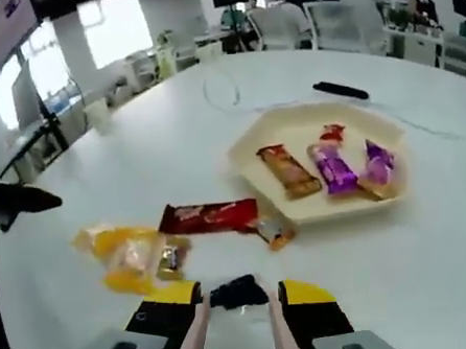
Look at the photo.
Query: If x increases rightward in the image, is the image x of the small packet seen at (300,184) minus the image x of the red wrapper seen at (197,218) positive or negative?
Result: positive
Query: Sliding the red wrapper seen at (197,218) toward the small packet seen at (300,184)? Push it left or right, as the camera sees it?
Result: right
